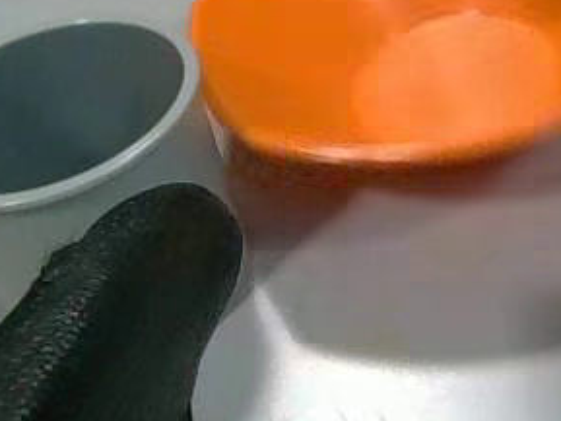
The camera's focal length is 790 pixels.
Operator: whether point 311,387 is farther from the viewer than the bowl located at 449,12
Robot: no
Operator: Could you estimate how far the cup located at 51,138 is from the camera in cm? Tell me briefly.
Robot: From where the picture was taken, the cup located at 51,138 is about 28.8 cm away.
